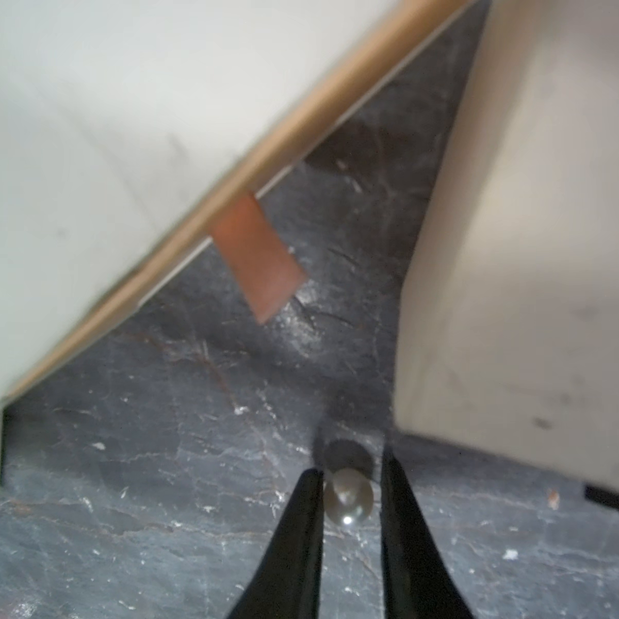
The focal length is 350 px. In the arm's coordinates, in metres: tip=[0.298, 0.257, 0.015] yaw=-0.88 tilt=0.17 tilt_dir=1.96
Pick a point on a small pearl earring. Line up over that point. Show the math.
Small pearl earring: at (347, 499)
Going straight down, the gripper lands at: (348, 498)
Offset right in the picture ≈ 0.000 m
Offset up in the picture ≈ 0.001 m
Picture right, in the arm's axes = (cos(yaw), sin(yaw)) = (cos(-0.88), sin(-0.88)) = (0.637, -0.771)
Picture up, in the arm's axes = (-sin(yaw), cos(yaw)) = (0.771, 0.637)
Move = offset right × picture right + offset up × picture up = 0.000 × (0.637, -0.771) + 0.001 × (0.771, 0.637) = (0.001, 0.001) m
Goal = tip + move = (0.298, 0.257) + (0.001, 0.001) = (0.299, 0.258) m
Length of the move = √(0.001² + 0.001²) = 0.001 m
Lined up to begin with (within 0.02 m)? 0.001 < 0.02, so yes
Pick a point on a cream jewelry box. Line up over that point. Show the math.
Cream jewelry box: at (19, 160)
Going straight down, the gripper lands at: (348, 498)
Offset right in the picture ≈ -0.032 m
Offset up in the picture ≈ 0.082 m
Picture right, in the arm's axes = (cos(yaw), sin(yaw)) = (cos(-0.88), sin(-0.88)) = (0.637, -0.771)
Picture up, in the arm's axes = (-sin(yaw), cos(yaw)) = (0.771, 0.637)
Move = offset right × picture right + offset up × picture up = -0.032 × (0.637, -0.771) + 0.082 × (0.771, 0.637) = (0.043, 0.077) m
Goal = tip + move = (0.298, 0.257) + (0.043, 0.077) = (0.341, 0.334) m
Length of the move = √(0.043² + 0.077²) = 0.088 m
Lined up to begin with (within 0.02 m)? 0.088 ≥ 0.02, so no
